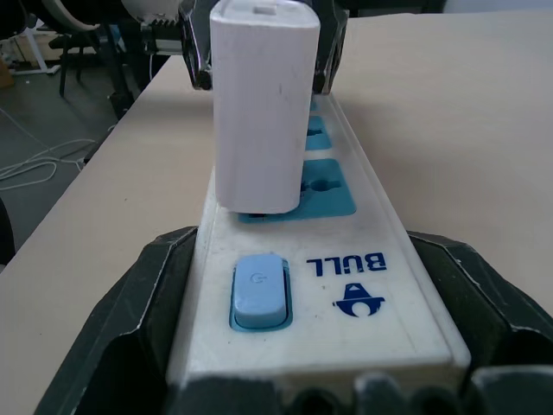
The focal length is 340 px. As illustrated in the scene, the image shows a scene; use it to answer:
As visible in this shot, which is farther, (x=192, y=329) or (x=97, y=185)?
(x=97, y=185)

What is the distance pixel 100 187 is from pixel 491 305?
0.650ft

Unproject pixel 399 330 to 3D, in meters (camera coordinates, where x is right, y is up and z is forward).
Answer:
(0.024, -0.023, 0.063)

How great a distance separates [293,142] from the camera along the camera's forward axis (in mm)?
79

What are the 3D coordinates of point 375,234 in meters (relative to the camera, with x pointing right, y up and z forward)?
(0.025, -0.007, 0.083)

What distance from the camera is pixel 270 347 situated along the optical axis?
6.3cm

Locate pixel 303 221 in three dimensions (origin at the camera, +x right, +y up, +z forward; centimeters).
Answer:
(0.8, -0.4, 8.9)

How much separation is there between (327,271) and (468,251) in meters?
0.03

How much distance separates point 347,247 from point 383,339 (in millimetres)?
23

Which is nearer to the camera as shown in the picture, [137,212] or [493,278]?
[493,278]

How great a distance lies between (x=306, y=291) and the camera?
0.07 m

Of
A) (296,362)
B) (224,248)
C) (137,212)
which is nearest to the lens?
(296,362)

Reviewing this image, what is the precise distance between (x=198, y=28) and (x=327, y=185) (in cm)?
5.6

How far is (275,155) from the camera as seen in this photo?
0.262 feet

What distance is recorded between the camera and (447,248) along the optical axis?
77 millimetres

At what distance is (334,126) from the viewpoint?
0.14m

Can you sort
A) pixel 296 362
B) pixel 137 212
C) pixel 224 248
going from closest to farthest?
pixel 296 362 → pixel 224 248 → pixel 137 212

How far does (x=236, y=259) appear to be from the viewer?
8.0 cm

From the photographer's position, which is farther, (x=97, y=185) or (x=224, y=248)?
(x=97, y=185)

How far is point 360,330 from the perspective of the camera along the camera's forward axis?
6.4cm

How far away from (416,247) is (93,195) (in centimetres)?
17.4

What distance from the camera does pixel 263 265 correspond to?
0.07m
